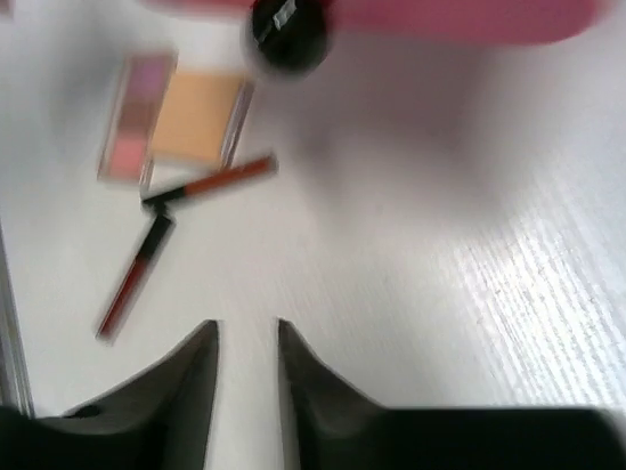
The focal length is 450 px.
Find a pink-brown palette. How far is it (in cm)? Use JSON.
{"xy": [146, 74], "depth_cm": 34.6}
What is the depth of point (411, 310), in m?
0.25
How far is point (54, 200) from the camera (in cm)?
37.5
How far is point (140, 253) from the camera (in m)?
0.32
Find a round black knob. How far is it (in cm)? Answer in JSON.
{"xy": [291, 31], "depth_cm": 14.5}
